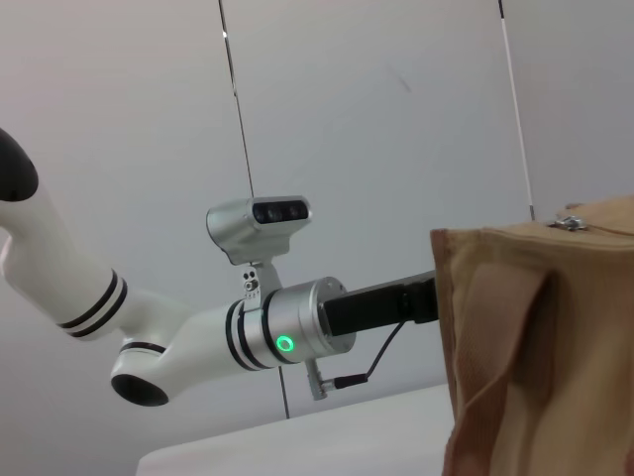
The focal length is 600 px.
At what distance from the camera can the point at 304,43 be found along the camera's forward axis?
816 millimetres

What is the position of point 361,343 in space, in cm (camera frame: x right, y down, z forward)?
(5.1, 14.2, 82.0)

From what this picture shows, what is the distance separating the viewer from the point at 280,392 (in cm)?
79.7

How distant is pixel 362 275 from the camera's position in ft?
2.709

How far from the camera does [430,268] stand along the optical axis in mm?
843

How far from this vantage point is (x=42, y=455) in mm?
743

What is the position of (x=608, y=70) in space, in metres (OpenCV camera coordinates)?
(0.374, -0.221, 0.794)

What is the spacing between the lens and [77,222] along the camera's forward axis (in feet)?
2.486

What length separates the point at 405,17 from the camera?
841mm

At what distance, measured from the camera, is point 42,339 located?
29.38 inches

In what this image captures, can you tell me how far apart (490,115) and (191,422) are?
58.7 cm

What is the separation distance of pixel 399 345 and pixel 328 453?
0.218 meters

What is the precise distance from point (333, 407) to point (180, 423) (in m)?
0.199

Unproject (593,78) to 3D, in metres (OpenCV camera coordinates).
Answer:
(0.362, -0.215, 0.811)

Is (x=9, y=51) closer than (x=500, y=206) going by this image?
Yes

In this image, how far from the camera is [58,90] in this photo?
0.756 metres

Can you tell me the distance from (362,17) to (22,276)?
1.907 ft

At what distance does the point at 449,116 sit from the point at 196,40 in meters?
0.360

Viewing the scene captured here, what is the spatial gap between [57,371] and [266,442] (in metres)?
0.275

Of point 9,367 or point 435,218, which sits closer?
point 9,367
